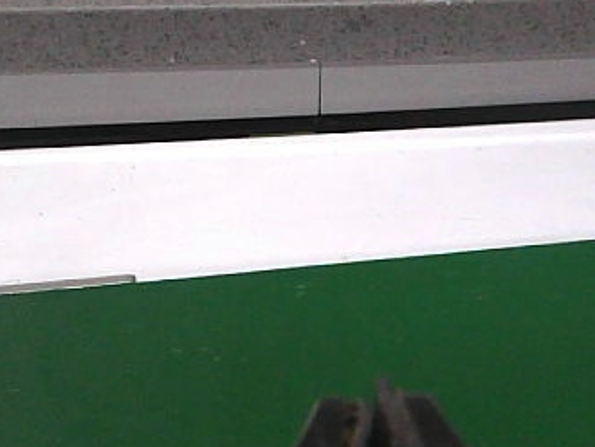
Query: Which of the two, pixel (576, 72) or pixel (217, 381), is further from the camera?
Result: Pixel (576, 72), I'd say.
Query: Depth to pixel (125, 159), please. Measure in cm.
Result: About 56.6 cm from the camera.
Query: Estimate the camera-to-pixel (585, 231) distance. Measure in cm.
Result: The depth is 51.6 cm.
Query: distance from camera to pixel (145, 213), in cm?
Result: It's roughly 52.8 cm from the lens.
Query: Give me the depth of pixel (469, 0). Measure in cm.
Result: It's roughly 52.3 cm from the lens.
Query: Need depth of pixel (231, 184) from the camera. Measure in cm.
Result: Close to 54.8 cm.
